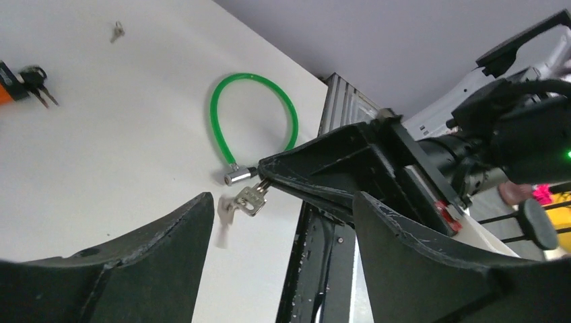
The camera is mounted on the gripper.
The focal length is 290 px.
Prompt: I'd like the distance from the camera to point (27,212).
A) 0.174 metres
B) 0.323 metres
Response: B

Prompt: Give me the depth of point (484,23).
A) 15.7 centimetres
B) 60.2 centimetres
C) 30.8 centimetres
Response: B

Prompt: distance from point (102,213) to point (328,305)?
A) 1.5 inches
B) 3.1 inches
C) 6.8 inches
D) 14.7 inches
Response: D

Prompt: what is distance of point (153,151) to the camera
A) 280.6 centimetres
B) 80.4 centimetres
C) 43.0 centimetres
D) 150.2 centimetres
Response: C

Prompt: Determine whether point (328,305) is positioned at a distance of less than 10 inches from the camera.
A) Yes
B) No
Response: B

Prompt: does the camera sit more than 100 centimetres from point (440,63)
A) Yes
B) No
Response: B

